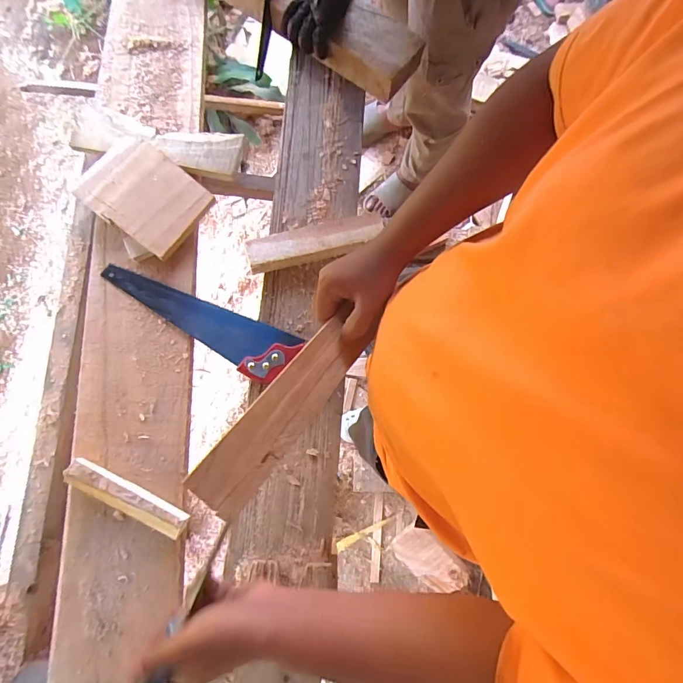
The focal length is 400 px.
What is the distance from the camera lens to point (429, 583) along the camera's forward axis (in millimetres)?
1198

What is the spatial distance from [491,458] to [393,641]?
0.204 m

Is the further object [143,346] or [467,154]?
[143,346]

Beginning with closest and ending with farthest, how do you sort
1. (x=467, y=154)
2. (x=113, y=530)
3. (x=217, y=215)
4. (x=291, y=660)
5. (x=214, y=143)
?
1. (x=291, y=660)
2. (x=467, y=154)
3. (x=113, y=530)
4. (x=214, y=143)
5. (x=217, y=215)

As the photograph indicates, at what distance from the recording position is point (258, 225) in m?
1.655

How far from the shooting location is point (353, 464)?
4.029 ft

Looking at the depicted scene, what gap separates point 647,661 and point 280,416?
324 mm

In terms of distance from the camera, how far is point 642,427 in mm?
149

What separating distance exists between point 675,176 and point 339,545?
132.5 centimetres

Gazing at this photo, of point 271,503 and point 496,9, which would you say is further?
point 496,9

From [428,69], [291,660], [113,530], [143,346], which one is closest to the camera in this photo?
[291,660]

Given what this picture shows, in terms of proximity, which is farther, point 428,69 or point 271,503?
point 428,69

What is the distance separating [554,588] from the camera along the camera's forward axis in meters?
0.191

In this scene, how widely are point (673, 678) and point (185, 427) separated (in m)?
0.619

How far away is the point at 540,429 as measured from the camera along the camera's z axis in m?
0.194

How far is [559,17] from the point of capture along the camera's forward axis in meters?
1.730

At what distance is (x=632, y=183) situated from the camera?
0.177m

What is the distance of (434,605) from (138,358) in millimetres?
557

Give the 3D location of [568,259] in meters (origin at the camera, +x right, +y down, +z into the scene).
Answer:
(0.114, -0.041, 0.201)

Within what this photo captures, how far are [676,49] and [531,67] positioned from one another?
0.708 feet

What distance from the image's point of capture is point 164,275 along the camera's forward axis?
2.282ft

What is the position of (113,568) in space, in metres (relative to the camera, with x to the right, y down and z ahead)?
(-0.333, 0.332, 0.587)

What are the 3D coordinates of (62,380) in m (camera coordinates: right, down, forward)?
(-0.467, 0.065, 0.673)
